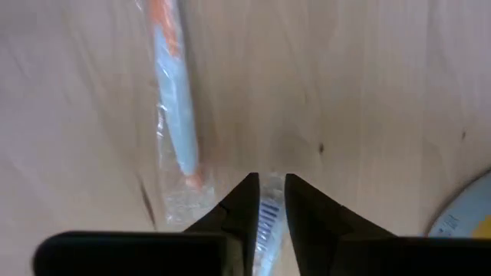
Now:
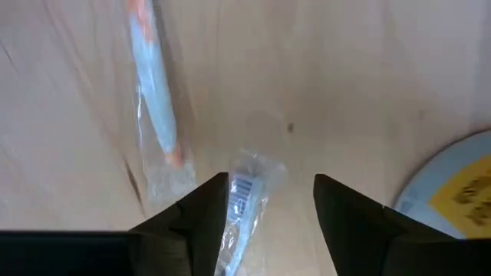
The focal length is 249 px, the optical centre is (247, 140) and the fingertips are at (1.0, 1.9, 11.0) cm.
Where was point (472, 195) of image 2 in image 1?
out of view
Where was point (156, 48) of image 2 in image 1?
[182, 64]
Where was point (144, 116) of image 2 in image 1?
[164, 136]
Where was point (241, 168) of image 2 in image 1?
[267, 192]
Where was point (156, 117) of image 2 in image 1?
[177, 137]
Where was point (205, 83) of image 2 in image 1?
[230, 98]
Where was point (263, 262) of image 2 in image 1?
out of view
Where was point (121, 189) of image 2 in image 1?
[135, 212]
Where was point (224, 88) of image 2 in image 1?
[251, 105]
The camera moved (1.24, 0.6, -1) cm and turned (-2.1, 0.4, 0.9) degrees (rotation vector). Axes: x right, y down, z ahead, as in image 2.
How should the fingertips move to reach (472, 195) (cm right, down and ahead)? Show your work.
Same point in image 1: out of view, so can't triangulate
Estimated depth ≈ 12.2 cm
Right of the camera ≈ 11.2 cm
Down from the camera ≈ 2.8 cm
Offset = (right, down, depth) − fingertips = (11.2, 2.8, 12.2) − (1.0, 1.9, 11.0) = (10.2, 0.9, 1.2) cm
If I closed now, would that point be between the fingertips? no
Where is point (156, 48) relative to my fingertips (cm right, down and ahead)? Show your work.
Same point in image 1: (182, 64)
Lens distortion: small
Without the rotation = (182, 64) rotated by (2.1, -0.4, -0.9) degrees = (178, 55)
Parallax in x = 178 − 156 = 22 px
Pixels from centre = 178 − 247 = -69 px
Depth = (focal length × move right − pixels from centre × move ahead) / parallax = (249 × 1.24 − (-69) × (-1)) / 22 = (308.76 − 69) / 22 = 239.76 / 22 = 10.9 cm
Right of the camera = (x − centre x) × depth / focal length = (156 − 247) × 10.9 / 249 = -4.0 cm
Down from the camera = (y − centre y) × depth / focal length = (48 − 140) × 10.9 / 249 = -4.0 cm
Offset = (right, down, depth) − fingertips = (-4.0, -4.0, 10.9) − (1.0, 1.9, 11.0) = (-5.0, -5.9, -0.1) cm
If I closed now, would that point be between the fingertips? no
